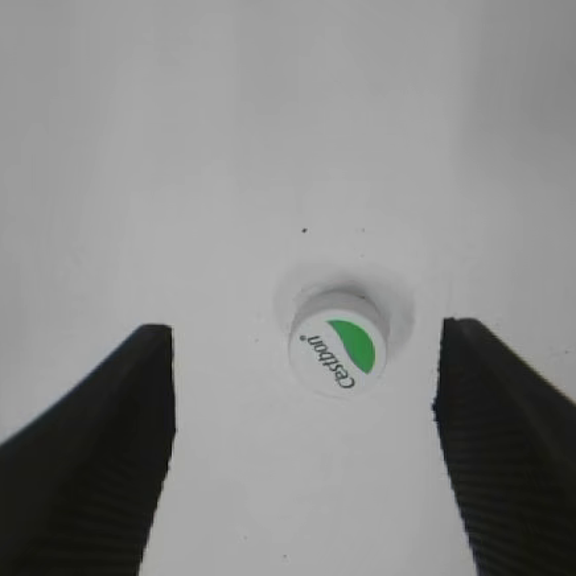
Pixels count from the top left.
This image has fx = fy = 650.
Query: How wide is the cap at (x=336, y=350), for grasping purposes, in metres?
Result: Approx. 0.030 metres
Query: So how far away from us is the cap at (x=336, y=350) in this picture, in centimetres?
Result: Approx. 20.2 centimetres
